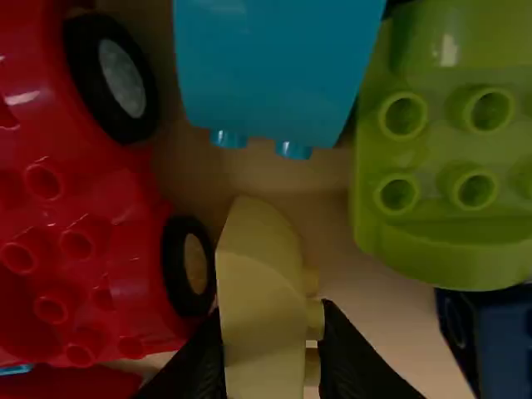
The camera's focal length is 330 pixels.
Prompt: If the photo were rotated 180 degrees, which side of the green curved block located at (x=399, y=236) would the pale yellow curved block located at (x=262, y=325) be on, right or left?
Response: right

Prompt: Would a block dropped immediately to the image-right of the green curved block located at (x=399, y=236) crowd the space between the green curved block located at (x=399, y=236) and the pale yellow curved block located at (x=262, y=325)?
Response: no

